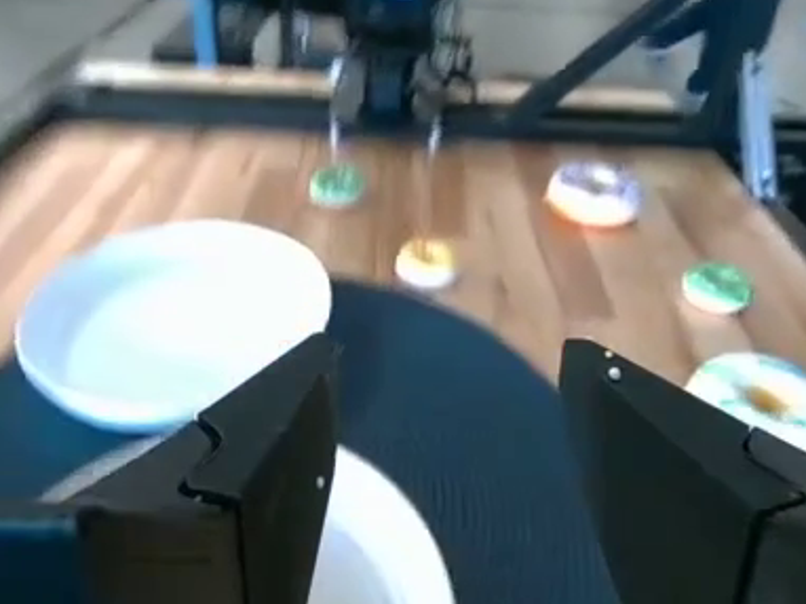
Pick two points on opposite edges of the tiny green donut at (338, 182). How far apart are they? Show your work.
Physical span: about 4.9 cm
Edge pixels: (311, 186), (363, 186)
Span in the image = 363 - 311 = 52 px
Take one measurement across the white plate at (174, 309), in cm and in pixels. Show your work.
Physical span: about 19.7 cm
Edge pixels: (45, 396), (283, 236)
Span in the image = sqrt((283 - 45)^2 + (396 - 236)^2) = 287 px
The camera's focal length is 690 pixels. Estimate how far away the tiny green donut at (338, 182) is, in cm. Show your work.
Distance = focal length * physical span / span in the image = 690 * 4.9 / 52 = 65.0 cm
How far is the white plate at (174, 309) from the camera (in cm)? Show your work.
Distance = focal length * physical span / span in the image = 690 * 19.7 / 287 = 47.4 cm
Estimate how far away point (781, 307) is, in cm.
52.0
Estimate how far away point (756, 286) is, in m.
0.544
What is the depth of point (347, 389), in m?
0.421
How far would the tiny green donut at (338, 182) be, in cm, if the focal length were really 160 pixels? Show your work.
Distance = focal length * physical span / span in the image = 160 * 4.9 / 52 = 15.1 cm
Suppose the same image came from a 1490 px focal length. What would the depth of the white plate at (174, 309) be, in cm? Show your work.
Distance = focal length * physical span / span in the image = 1490 * 19.7 / 287 = 102.3 cm
